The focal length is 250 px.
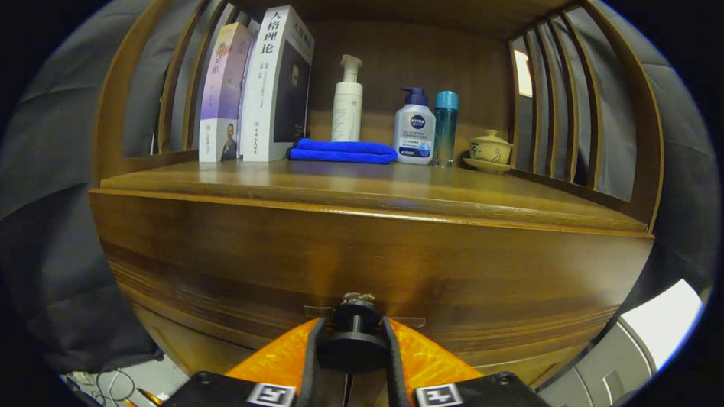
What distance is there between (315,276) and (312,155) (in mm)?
206

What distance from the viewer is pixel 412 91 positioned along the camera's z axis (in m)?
0.34

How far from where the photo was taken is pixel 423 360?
83 mm

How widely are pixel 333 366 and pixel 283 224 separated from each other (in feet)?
0.28

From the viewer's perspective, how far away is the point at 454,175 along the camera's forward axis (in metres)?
0.27

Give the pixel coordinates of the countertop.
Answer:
[368, 190]

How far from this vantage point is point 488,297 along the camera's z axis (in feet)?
0.42

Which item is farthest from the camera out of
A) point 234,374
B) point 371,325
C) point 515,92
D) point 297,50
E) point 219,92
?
point 515,92

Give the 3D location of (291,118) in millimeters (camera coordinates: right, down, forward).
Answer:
(-100, -141, 332)

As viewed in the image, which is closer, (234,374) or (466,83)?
(234,374)

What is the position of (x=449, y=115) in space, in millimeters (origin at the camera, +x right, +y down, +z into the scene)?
(133, -157, 348)

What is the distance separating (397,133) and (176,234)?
317 millimetres

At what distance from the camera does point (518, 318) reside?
132mm

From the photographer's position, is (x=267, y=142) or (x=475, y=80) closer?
(x=267, y=142)

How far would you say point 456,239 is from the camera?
0.12m

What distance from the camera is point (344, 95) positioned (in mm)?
344

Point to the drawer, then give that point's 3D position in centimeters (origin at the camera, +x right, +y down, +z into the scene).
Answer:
[353, 260], at (-0.4, 3.3, 12.4)

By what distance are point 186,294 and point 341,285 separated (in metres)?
0.13

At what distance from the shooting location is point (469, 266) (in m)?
0.12
